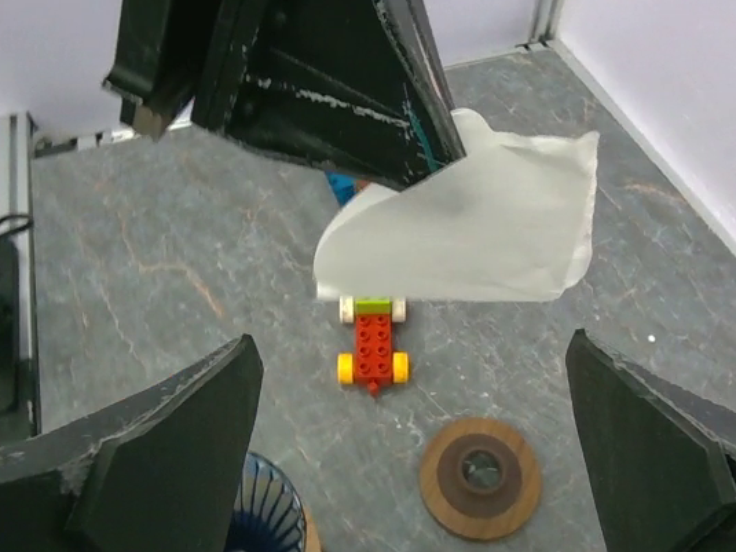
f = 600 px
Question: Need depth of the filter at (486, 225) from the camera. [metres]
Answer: 0.191

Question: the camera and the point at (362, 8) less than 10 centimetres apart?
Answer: No

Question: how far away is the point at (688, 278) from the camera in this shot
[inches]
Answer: 23.6

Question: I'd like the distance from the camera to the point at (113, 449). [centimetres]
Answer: 8.2

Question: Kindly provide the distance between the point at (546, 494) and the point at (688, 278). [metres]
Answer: 0.288

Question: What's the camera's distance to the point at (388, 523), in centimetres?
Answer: 47.1

